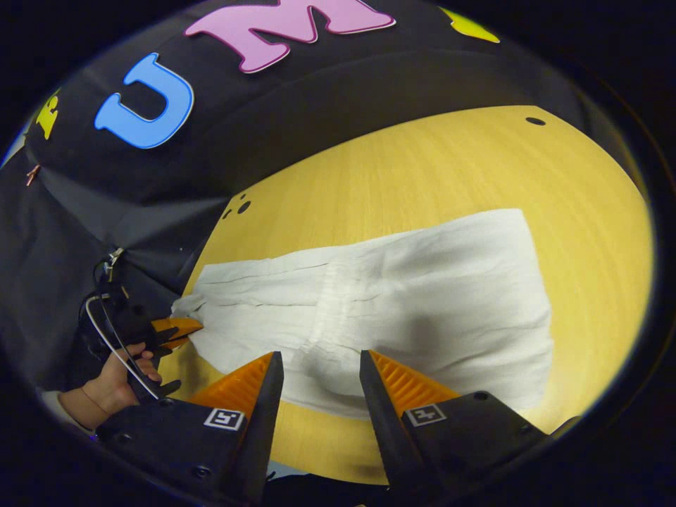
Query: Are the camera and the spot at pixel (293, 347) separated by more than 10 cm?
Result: Yes.
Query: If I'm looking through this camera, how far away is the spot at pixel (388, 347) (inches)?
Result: About 7.7 in.
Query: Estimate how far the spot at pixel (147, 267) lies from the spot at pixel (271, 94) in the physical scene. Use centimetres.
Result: About 100.4 cm.
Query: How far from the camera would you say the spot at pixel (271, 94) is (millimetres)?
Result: About 395 mm.
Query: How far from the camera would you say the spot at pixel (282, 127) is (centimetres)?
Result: About 49.9 cm.
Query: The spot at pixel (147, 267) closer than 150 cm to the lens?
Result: Yes.
